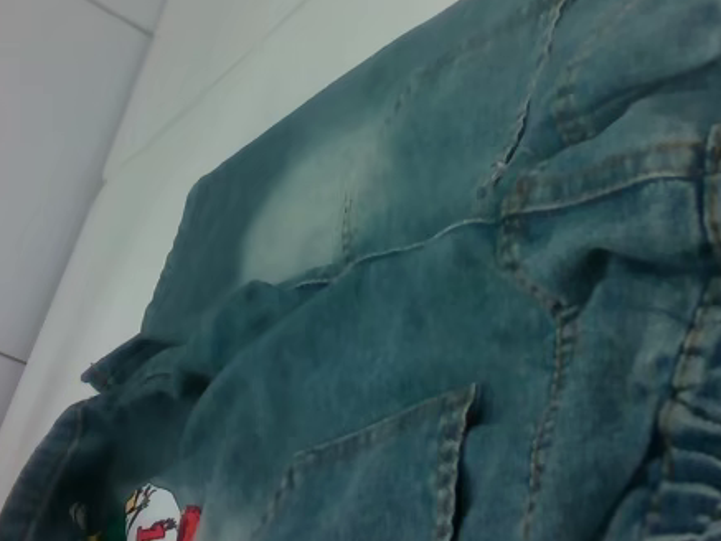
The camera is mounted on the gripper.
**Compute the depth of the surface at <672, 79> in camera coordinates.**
Looks like 30.5 cm.

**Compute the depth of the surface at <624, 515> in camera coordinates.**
Looks like 25.8 cm.

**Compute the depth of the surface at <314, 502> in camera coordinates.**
Looks like 38.7 cm.

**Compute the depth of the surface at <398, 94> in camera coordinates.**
Looks like 48.1 cm.

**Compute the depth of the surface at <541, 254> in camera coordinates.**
Looks like 30.9 cm.

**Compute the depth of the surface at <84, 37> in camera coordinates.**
Looks like 105.2 cm.

